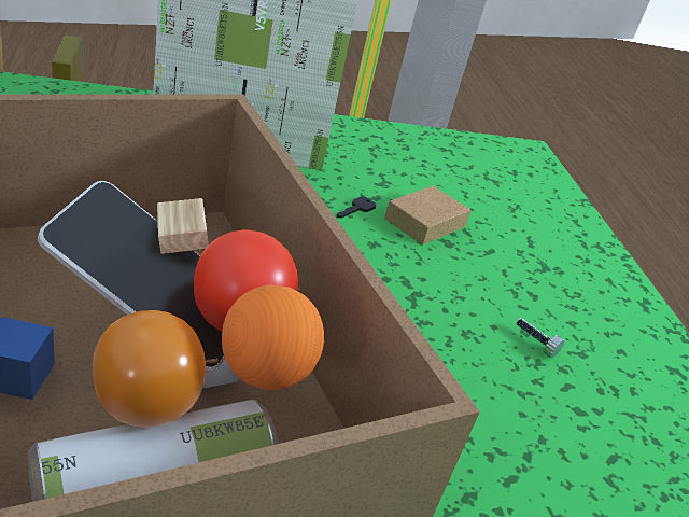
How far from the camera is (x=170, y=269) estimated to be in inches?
19.44

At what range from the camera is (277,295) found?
40.7 centimetres

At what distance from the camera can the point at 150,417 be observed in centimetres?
39.0

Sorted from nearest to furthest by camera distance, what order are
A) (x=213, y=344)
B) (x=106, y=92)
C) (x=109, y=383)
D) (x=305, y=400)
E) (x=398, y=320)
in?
1. (x=109, y=383)
2. (x=398, y=320)
3. (x=213, y=344)
4. (x=305, y=400)
5. (x=106, y=92)

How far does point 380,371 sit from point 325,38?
0.40 metres

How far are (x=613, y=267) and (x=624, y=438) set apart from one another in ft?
0.83

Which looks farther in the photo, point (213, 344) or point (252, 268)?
point (213, 344)

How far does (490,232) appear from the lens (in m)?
0.78

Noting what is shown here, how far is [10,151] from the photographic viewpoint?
57.5cm

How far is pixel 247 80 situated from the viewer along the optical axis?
74.7 centimetres

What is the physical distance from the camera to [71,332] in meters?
0.53

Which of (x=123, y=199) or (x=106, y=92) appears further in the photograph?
(x=106, y=92)

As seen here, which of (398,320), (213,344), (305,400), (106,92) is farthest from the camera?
(106,92)

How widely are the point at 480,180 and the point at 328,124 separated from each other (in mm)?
208

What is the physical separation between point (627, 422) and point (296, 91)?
1.463ft

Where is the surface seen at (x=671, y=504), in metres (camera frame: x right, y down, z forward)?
(0.232, 0.175, 0.518)

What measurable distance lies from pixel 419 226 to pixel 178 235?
0.981 feet

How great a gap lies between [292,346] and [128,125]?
301 millimetres

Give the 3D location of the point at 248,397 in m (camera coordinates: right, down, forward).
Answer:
(-0.068, 0.099, 0.515)

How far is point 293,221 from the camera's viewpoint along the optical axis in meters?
0.55

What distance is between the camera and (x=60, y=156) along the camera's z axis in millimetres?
595

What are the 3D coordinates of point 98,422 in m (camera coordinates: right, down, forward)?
(-0.159, 0.106, 0.472)
